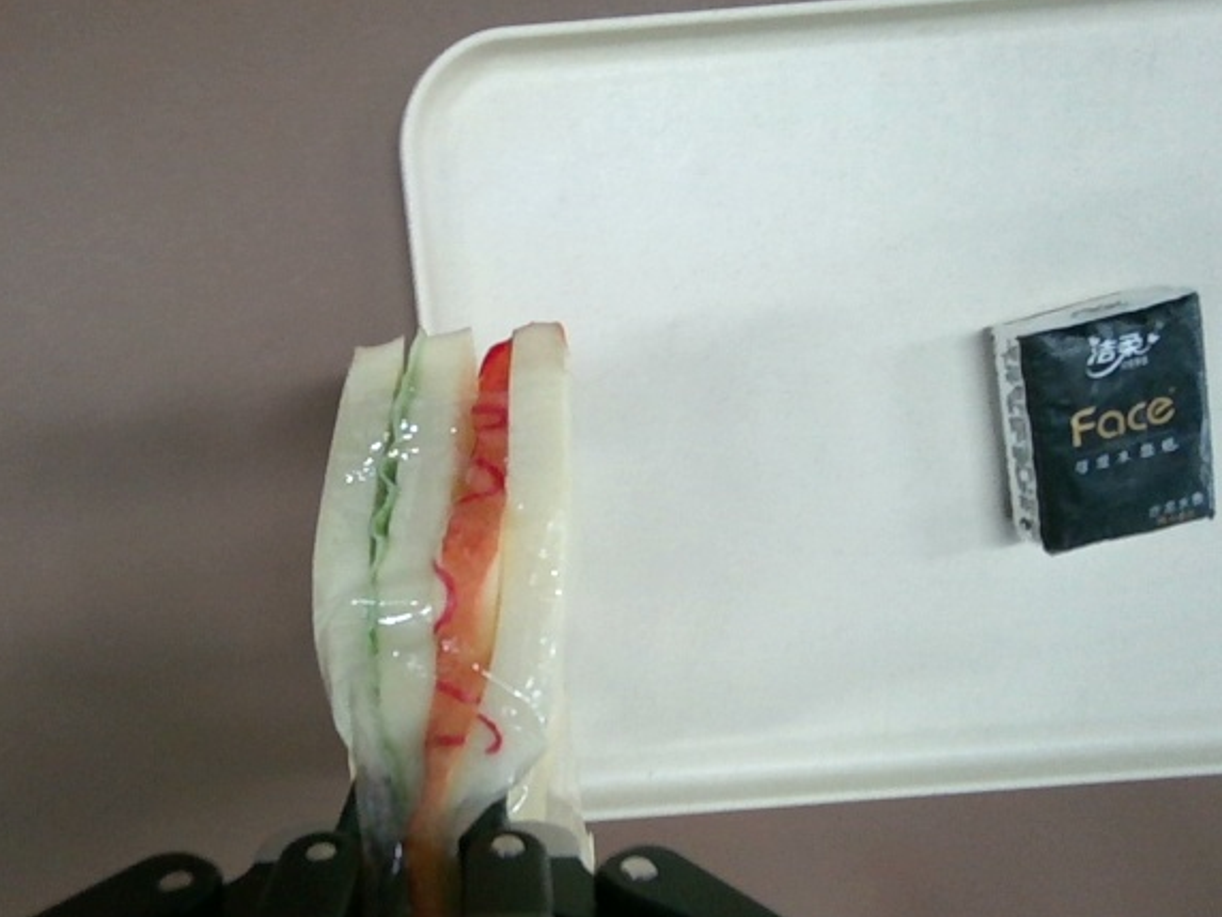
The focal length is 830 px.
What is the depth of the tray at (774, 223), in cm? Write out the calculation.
Real size ≈ 27.5 cm
Edge pixels: (806, 7), (865, 798)
Size in pixels = √((865 − 806)² + (798 − 7)²) = 793 px
Distance from the camera = focal length × real size / size in pixels = 830 × 27.5 / 793 = 28.8 cm
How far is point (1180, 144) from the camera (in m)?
0.262
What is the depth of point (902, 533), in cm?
29.1
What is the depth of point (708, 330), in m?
0.275
